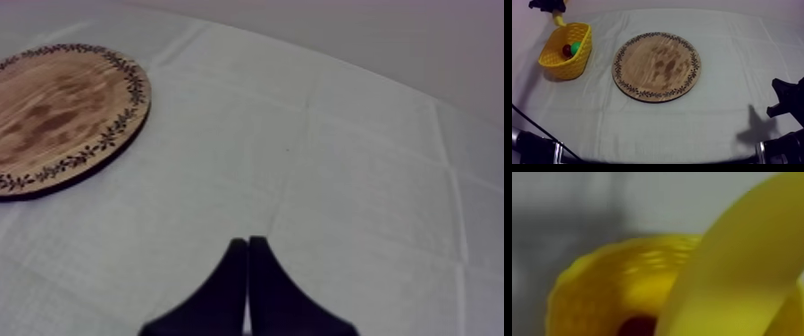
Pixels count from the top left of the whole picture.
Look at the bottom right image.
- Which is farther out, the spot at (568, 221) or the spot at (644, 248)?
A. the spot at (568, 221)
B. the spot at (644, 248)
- A
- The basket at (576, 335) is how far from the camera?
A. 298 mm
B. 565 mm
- A
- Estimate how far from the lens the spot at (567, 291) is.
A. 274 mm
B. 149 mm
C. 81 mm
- A
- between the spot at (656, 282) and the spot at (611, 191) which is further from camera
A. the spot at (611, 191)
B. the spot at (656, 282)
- A
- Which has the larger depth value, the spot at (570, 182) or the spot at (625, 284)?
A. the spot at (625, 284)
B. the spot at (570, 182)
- B
